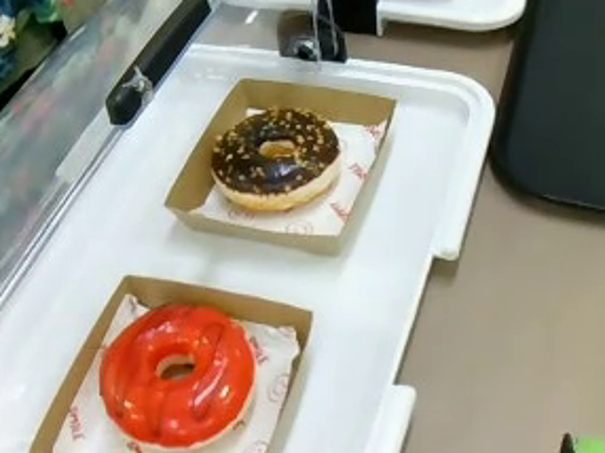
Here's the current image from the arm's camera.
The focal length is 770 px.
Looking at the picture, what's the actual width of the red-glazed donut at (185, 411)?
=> 3.5 in.
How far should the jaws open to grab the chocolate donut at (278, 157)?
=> 3.6 in.
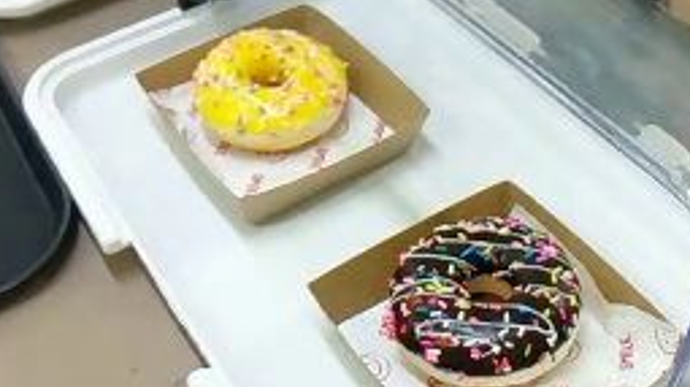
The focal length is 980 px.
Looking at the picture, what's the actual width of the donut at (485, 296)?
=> 3.6 in.
